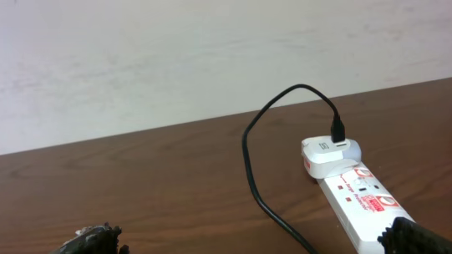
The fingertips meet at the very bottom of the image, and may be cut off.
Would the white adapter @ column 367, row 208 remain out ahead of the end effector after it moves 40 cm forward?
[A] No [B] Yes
[A]
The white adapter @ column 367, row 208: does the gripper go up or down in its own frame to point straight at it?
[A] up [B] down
[B]
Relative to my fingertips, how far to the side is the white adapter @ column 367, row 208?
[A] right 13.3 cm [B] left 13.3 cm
[A]
